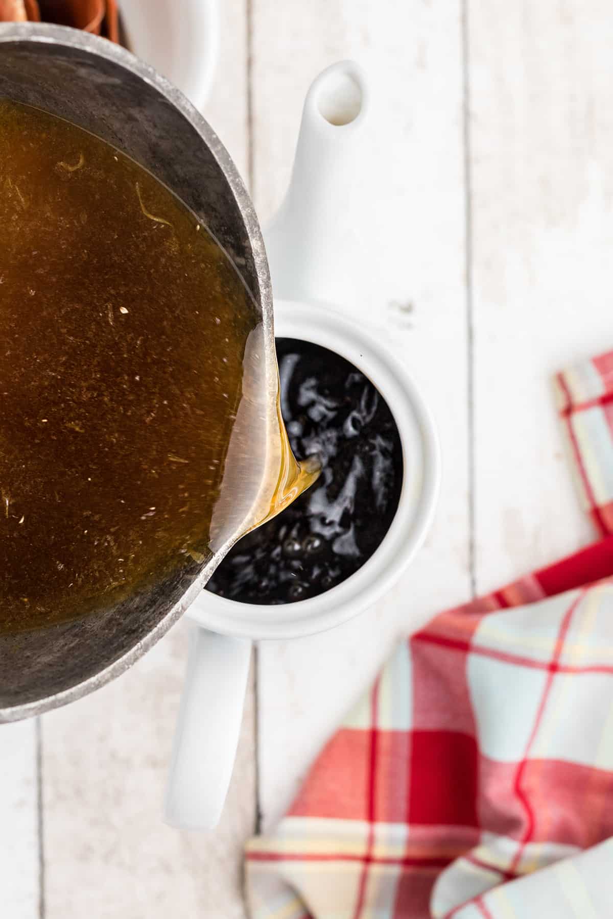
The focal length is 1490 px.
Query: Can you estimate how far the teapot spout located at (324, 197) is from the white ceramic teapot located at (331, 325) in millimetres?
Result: 39
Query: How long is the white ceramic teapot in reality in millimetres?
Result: 217
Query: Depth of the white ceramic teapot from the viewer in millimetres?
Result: 428
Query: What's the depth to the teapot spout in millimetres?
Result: 409
